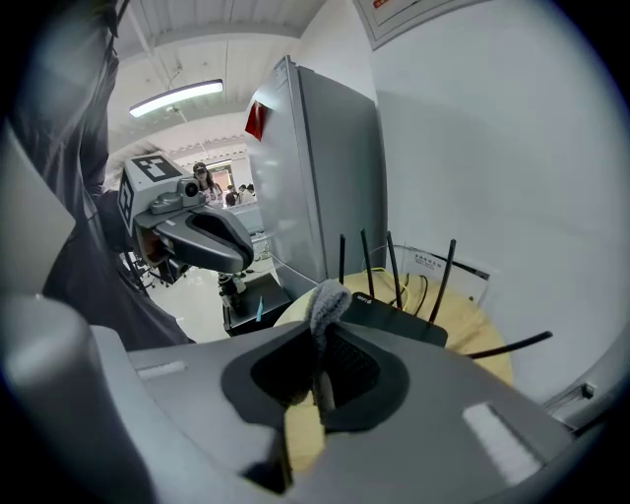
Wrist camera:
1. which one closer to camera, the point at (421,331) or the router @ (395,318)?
It looks like the point at (421,331) is nearer.
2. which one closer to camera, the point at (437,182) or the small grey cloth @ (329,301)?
It looks like the small grey cloth @ (329,301) is nearer.
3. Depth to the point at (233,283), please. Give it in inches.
The depth is 30 in.
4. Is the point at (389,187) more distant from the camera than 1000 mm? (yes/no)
No
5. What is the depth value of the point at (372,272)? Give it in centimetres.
That's 54 cm.
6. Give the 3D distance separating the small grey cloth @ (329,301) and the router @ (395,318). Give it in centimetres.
Somewhere around 28 cm.
